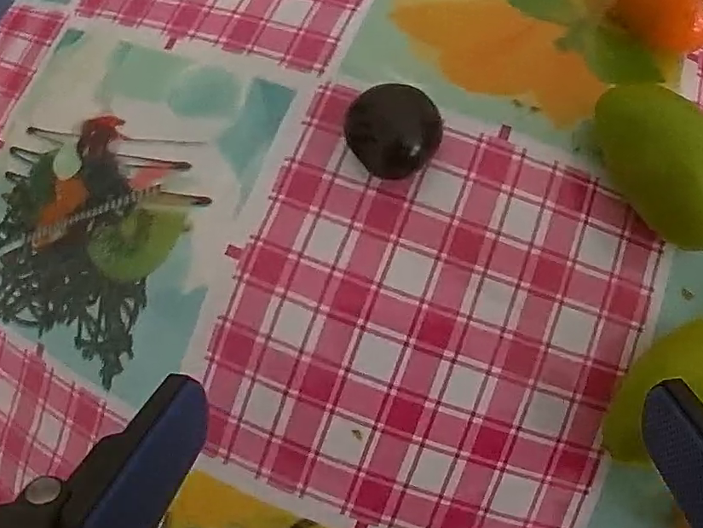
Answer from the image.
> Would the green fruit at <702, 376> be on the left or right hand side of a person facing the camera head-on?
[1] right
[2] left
2
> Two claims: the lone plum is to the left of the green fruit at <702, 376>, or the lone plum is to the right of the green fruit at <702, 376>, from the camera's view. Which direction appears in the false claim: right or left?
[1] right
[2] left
1
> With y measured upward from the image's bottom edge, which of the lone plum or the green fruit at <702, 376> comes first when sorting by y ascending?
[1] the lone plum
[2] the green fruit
2
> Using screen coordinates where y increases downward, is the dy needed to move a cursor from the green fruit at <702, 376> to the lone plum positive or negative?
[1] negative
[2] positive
1
